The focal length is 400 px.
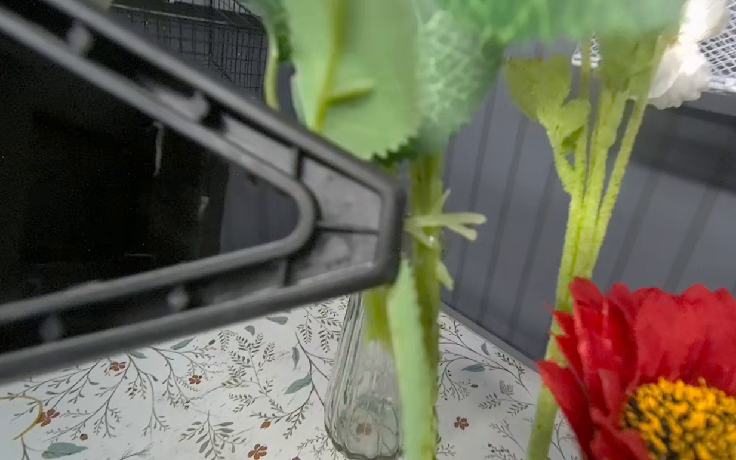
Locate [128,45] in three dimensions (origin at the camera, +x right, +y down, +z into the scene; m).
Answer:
(-0.032, -0.024, 0.064)

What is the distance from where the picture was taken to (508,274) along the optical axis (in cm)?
57.1

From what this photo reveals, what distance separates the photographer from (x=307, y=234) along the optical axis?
0.207ft

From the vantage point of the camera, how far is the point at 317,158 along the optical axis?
65mm

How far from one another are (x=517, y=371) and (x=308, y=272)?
0.518m

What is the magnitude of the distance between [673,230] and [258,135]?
473 mm

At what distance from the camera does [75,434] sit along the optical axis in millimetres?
409

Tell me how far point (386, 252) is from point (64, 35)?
5.3cm

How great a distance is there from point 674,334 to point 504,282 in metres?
0.516

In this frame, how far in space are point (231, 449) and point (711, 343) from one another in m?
0.415

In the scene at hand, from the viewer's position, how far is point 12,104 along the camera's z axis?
2.86 inches

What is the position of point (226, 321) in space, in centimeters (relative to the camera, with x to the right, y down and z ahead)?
(-2.1, 1.3, 6.4)

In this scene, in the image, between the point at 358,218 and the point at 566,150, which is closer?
the point at 358,218

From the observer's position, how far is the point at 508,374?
49.7cm

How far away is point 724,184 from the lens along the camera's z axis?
1.148ft

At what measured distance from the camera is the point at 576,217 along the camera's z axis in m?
0.136

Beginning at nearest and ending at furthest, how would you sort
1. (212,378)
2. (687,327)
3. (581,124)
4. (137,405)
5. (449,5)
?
(449,5), (687,327), (581,124), (137,405), (212,378)

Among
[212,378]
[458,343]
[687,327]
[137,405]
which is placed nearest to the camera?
[687,327]

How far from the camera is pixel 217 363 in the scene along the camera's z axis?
50.1 cm

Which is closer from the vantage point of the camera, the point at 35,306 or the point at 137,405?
the point at 35,306

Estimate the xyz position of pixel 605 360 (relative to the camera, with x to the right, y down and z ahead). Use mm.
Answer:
(53, 27, 80)

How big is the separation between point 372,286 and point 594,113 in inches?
5.36

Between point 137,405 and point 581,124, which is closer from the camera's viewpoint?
point 581,124
